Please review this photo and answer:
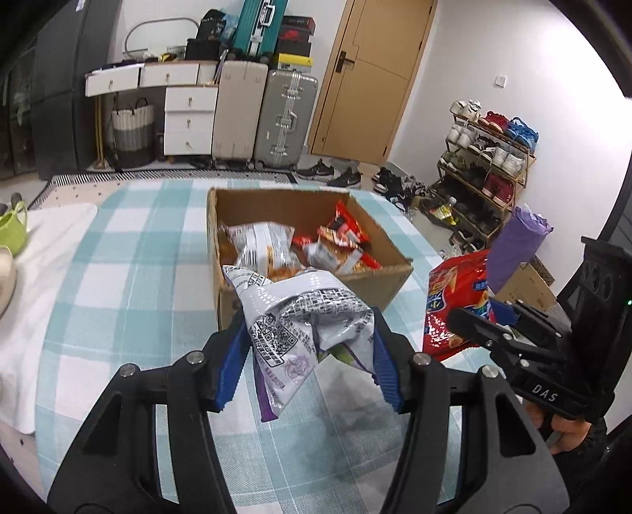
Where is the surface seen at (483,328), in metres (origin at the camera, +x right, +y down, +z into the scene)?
(0.125, 0.058, 0.134)

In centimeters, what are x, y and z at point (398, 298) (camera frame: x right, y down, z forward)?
(14.3, 8.1, 36.4)

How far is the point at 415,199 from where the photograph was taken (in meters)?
1.561

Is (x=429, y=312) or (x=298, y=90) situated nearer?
(x=429, y=312)

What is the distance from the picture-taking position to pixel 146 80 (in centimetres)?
97.3

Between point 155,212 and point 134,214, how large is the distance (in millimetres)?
45

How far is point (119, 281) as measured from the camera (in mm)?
259

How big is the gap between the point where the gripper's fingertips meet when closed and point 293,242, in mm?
235

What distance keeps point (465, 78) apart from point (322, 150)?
5.166 ft

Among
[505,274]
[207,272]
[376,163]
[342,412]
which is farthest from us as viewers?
[376,163]

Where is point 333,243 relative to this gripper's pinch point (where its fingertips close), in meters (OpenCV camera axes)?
(0.027, -0.039, 0.140)

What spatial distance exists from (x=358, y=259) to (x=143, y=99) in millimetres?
2105

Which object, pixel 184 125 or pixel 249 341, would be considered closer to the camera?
pixel 249 341

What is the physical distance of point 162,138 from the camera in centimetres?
137.2

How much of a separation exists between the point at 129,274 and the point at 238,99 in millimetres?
1426

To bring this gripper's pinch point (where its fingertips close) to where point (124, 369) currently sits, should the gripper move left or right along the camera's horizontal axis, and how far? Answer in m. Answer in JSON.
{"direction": "left", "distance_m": 0.068}

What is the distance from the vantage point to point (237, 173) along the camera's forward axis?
60.63 inches

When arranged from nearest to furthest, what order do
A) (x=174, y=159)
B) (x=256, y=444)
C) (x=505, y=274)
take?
(x=256, y=444)
(x=505, y=274)
(x=174, y=159)

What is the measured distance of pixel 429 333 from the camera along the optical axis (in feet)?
0.604

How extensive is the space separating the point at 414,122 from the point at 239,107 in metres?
1.744

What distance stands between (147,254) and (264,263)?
0.702 ft

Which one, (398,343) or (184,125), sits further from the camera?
(184,125)

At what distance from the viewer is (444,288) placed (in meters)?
0.187

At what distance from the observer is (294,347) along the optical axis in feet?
0.331

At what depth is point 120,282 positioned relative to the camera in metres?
0.258

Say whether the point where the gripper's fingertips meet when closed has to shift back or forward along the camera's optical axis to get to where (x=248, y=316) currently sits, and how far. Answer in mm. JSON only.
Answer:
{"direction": "back", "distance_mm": 27}

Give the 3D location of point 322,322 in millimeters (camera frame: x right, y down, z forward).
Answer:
(6, 35, 109)
